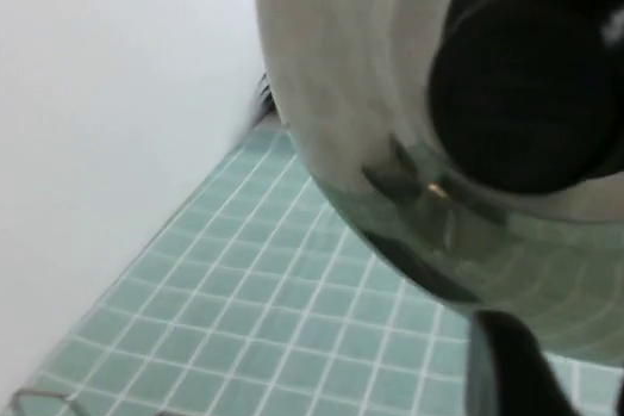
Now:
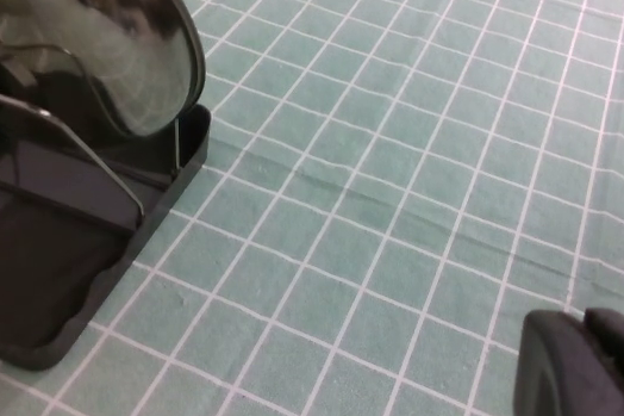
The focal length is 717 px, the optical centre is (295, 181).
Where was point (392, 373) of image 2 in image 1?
out of view
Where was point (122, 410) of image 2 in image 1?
out of view
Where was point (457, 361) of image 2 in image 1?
out of view
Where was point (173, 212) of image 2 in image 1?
out of view
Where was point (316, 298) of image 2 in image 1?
out of view
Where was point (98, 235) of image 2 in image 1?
out of view
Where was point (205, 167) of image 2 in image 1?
out of view
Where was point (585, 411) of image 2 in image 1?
on the gripper
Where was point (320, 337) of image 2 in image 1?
out of view
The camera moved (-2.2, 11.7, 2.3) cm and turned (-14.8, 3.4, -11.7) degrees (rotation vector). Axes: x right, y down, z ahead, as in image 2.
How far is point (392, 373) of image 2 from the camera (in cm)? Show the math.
Match in image 1: out of view, so can't triangulate
Estimated depth: about 39.9 cm
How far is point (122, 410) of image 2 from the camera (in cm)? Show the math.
Match in image 1: out of view, so can't triangulate
Estimated depth: about 36.7 cm
